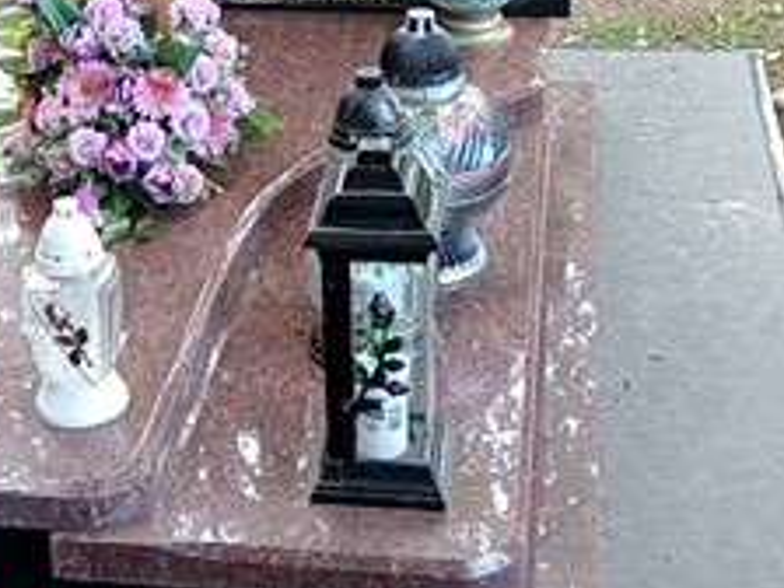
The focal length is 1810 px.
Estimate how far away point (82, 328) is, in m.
1.99
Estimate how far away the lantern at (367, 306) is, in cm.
194.2
